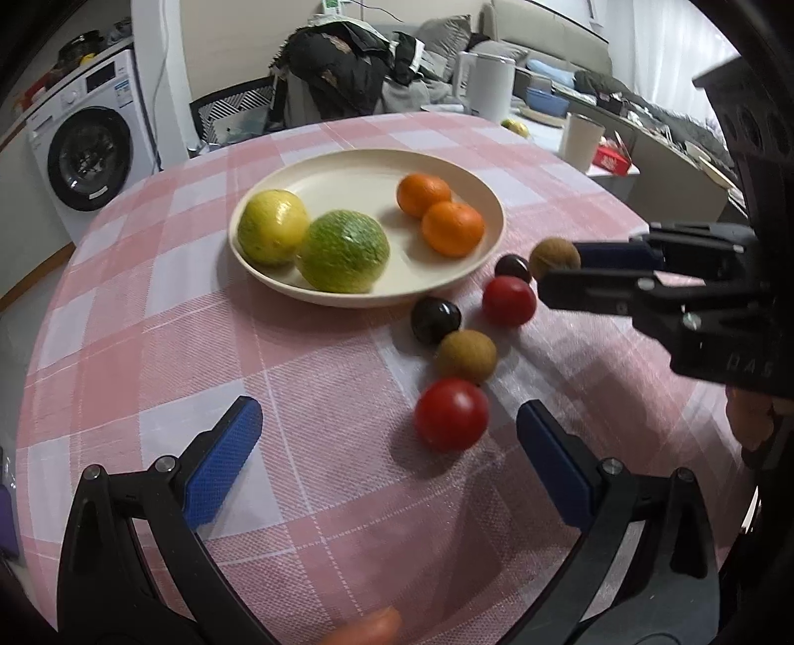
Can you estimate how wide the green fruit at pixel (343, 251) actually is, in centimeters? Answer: 5.4 centimeters.
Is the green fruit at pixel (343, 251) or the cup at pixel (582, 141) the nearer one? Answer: The green fruit.
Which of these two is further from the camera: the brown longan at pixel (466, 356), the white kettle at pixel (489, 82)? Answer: The white kettle.
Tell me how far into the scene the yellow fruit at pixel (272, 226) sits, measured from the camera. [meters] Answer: 0.182 meters.
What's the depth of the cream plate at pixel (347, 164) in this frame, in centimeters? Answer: 30.6 centimeters.
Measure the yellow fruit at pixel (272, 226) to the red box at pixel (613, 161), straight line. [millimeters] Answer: 990 millimeters.
